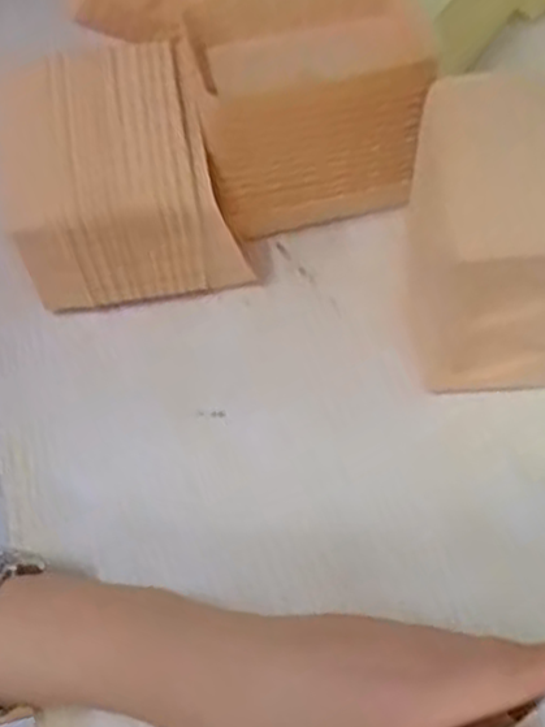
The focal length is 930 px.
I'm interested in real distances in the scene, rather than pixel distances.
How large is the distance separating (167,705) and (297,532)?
4.02 inches

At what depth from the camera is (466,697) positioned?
0.276 m

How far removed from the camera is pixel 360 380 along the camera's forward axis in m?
0.411

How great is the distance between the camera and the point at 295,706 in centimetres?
28.4

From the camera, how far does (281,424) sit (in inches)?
15.86

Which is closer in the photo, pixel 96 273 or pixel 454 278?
pixel 454 278

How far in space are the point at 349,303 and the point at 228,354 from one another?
60 millimetres

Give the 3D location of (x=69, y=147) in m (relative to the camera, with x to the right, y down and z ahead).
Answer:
(-0.088, -0.091, 0.418)

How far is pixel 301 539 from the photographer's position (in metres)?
0.373

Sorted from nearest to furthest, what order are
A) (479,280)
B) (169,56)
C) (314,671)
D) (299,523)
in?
(314,671) → (479,280) → (299,523) → (169,56)

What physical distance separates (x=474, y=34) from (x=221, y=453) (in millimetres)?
247

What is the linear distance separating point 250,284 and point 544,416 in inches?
5.76

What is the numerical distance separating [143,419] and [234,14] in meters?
0.178

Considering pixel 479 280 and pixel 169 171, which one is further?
pixel 169 171

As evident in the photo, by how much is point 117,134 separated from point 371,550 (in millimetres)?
204

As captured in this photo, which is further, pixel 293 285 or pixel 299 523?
pixel 293 285

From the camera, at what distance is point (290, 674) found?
29.3 centimetres

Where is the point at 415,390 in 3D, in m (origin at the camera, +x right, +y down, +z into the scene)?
(0.062, 0.013, 0.406)

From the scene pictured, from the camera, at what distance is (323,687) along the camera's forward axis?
0.288 m

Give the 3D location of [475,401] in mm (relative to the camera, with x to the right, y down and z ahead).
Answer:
(88, 17, 402)

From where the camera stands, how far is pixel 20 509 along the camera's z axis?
386 millimetres

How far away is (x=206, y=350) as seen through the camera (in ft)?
1.389

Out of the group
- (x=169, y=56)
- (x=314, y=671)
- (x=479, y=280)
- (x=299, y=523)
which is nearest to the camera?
(x=314, y=671)
